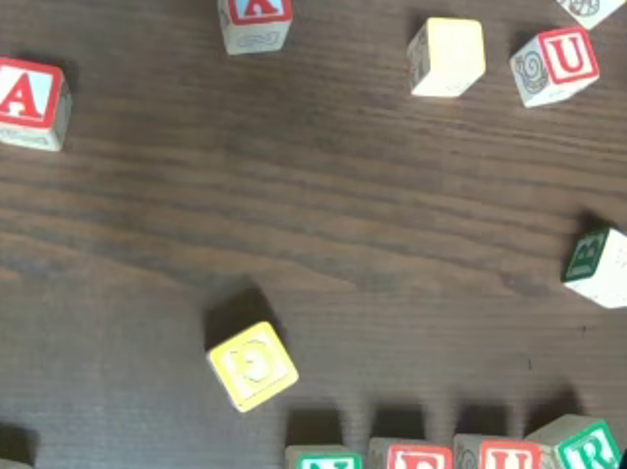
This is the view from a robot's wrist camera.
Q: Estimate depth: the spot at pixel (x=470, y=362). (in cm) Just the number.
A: 33
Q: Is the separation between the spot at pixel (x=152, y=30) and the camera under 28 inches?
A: Yes
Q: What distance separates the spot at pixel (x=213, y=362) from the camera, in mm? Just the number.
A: 275
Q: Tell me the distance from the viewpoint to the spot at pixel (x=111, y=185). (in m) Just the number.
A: 0.31
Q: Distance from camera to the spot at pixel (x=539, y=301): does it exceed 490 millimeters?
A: No
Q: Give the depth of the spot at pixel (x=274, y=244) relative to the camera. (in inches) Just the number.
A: 13
